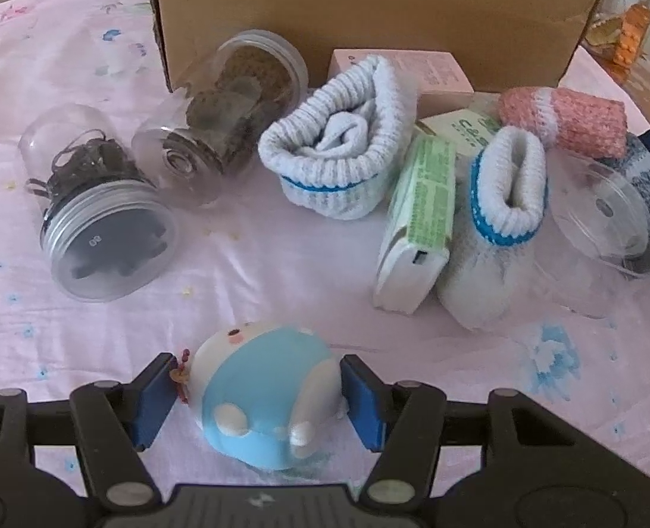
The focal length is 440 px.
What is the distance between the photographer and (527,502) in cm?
5.5

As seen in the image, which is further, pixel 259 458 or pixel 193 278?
pixel 193 278

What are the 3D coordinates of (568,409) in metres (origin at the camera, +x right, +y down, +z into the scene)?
(0.110, 0.063, 0.169)

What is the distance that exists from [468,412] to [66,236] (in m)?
0.135

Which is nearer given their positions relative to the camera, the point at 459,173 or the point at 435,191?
the point at 435,191

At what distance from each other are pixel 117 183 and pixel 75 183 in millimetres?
24

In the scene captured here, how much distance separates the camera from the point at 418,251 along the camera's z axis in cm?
15.0

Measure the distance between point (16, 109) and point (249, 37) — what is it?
168 mm

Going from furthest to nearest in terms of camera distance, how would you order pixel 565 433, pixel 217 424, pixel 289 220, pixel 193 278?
1. pixel 289 220
2. pixel 193 278
3. pixel 217 424
4. pixel 565 433

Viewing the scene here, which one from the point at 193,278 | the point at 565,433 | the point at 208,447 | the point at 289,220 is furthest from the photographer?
the point at 289,220

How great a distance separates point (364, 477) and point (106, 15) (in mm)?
392

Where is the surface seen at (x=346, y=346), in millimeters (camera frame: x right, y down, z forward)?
(9, 33, 174)

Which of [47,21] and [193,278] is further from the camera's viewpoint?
[47,21]

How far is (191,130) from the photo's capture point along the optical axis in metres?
0.183

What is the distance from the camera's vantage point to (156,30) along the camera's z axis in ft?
0.677

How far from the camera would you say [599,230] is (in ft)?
0.590

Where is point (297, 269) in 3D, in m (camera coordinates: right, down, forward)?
(-0.012, 0.002, 0.191)

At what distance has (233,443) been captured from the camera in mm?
121

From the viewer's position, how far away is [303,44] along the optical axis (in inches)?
9.21

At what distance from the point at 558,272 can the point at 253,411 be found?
0.172 metres

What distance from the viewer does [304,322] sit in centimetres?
17.7

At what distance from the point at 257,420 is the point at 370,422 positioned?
1.25 inches

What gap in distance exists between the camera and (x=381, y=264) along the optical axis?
172 mm
